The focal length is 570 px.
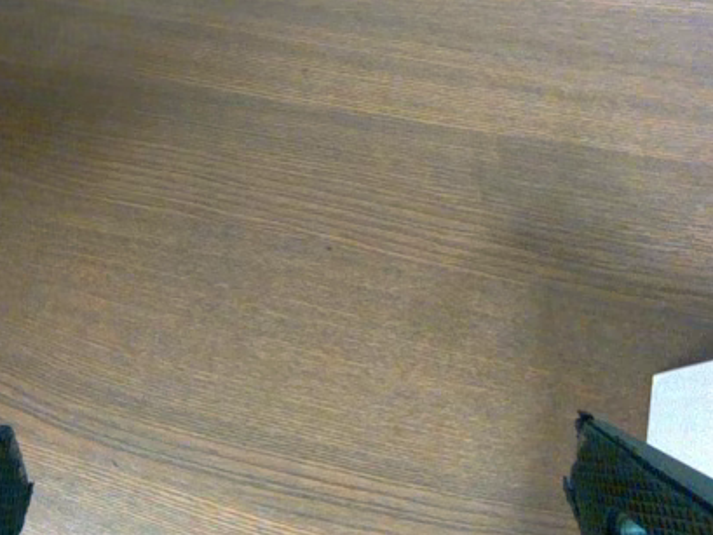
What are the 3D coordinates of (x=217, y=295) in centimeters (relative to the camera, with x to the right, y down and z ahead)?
(-9.5, 1.9, 38.0)

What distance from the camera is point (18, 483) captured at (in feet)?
0.294

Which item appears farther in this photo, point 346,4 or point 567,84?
point 346,4

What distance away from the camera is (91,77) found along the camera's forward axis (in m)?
0.441

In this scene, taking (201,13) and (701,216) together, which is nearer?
(701,216)

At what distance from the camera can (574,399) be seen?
1.151 feet

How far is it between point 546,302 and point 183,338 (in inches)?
9.28

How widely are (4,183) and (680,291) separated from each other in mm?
482

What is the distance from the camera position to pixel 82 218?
0.402m

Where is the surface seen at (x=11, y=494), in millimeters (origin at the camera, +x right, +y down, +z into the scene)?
(-56, 37, 87)

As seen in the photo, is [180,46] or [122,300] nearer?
[122,300]

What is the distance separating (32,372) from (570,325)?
355 mm

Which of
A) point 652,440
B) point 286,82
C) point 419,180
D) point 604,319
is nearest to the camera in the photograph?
point 652,440

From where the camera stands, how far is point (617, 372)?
35.5 cm

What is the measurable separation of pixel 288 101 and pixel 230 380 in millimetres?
210

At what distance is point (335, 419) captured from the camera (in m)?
0.353

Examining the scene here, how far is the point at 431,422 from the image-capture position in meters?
0.350

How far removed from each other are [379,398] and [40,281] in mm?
253

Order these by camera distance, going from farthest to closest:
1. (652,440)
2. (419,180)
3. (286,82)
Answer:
(286,82) > (419,180) > (652,440)

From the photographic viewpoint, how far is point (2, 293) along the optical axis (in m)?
0.387

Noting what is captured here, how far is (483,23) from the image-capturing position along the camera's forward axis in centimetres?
43.5

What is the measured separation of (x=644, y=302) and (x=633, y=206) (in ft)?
0.212

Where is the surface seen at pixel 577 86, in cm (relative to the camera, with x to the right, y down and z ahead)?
(15.7, -13.0, 41.5)
